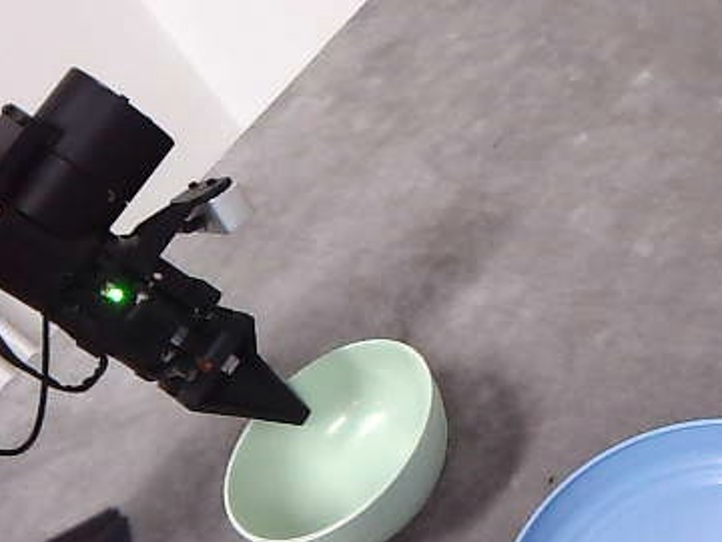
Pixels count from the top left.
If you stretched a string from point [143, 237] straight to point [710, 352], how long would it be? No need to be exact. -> I'd say 31 centimetres.
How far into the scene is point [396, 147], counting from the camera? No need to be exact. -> About 79 centimetres from the camera.
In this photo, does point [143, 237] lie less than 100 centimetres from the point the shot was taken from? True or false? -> true
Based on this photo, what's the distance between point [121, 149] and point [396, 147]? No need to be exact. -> About 35 centimetres apart.
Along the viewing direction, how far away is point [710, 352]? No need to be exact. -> That's 47 centimetres.
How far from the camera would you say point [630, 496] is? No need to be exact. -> The camera is 43 centimetres from point [630, 496].
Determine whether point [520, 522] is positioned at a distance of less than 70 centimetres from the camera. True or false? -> true
